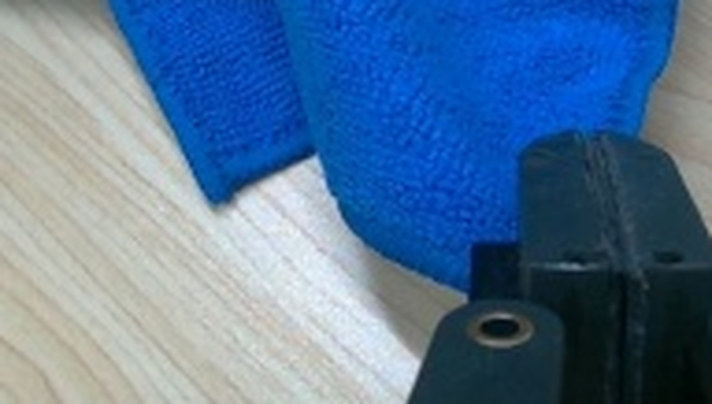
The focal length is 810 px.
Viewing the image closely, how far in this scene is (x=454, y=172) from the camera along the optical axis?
12.1cm

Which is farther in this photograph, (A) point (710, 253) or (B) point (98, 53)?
(B) point (98, 53)

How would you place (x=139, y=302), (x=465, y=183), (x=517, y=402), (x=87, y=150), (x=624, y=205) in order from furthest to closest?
(x=87, y=150) > (x=139, y=302) > (x=465, y=183) > (x=624, y=205) > (x=517, y=402)

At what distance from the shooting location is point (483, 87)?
0.14 m

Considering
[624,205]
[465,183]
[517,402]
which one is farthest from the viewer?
[465,183]

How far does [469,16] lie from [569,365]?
96 millimetres

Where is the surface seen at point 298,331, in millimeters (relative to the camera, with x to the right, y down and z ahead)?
(-9, 22, 146)

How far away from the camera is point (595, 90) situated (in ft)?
0.47

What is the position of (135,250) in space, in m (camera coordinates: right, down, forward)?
(-0.040, 0.009, 0.164)

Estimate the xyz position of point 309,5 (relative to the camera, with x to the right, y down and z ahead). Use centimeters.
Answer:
(-0.8, -3.7, 15.4)

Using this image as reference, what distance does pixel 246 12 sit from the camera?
0.604ft

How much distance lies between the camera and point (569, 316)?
0.08 metres

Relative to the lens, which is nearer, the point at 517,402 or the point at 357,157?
the point at 517,402

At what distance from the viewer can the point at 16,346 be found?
159 millimetres

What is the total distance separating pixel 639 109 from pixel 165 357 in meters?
0.10

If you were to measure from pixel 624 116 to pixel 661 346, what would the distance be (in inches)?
2.97

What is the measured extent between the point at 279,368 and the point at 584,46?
81 millimetres

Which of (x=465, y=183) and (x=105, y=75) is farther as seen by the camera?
(x=105, y=75)

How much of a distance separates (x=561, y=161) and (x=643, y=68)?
0.06 meters

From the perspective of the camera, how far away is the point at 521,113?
0.463ft

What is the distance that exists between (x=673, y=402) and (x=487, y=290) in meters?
0.02

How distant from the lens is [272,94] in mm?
173

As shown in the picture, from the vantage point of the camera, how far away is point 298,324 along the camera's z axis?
147mm
